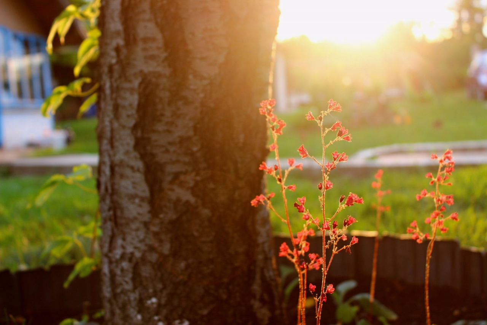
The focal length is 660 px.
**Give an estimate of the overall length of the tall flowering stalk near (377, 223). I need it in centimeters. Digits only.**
30.9

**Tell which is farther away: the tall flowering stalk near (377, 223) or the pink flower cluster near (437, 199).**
tall flowering stalk

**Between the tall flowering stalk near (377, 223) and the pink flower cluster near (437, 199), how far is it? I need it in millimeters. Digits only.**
287

